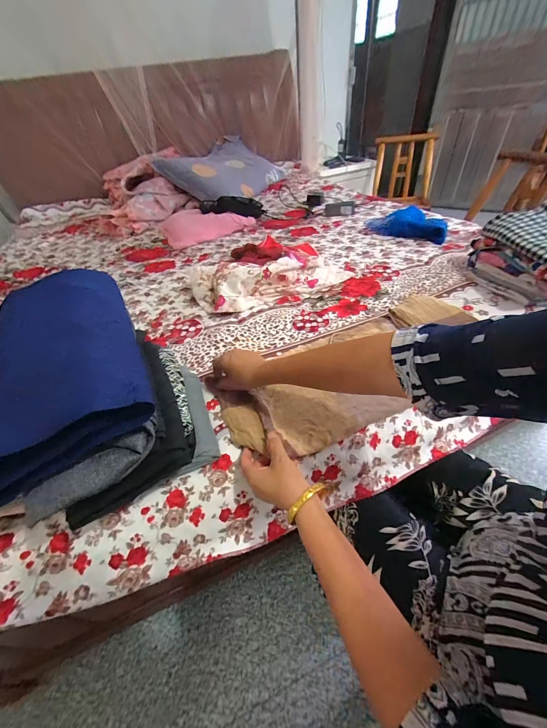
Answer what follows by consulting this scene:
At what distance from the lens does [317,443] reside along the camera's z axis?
42.3cm

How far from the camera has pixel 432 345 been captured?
0.901 ft

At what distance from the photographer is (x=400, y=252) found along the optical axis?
0.89m

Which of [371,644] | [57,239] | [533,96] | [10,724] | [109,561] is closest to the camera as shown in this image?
[371,644]

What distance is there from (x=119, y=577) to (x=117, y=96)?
72.28 inches

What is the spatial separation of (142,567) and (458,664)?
0.38 meters

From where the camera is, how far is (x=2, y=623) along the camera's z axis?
30.9 centimetres

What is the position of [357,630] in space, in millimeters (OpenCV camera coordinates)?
(76, 239, 247)

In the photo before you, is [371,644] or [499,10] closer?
[371,644]

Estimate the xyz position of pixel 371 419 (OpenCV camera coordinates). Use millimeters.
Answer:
(157, 89, 447)

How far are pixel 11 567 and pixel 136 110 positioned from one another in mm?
1810

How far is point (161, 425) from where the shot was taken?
330 millimetres

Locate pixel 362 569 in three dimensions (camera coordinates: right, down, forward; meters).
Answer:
(0.095, 0.219, 0.294)

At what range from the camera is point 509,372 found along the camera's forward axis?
224 mm

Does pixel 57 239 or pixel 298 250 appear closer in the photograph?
pixel 298 250

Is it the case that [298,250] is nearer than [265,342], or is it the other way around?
[265,342]

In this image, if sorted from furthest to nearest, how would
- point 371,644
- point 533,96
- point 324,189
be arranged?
point 533,96
point 324,189
point 371,644

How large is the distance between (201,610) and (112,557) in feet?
1.51

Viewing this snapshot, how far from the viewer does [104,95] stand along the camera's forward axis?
128.3 cm

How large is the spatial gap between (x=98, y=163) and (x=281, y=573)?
6.387 ft

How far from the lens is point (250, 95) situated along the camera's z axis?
1.60 metres

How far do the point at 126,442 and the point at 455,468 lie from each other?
476 mm

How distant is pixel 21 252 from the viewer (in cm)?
117.8
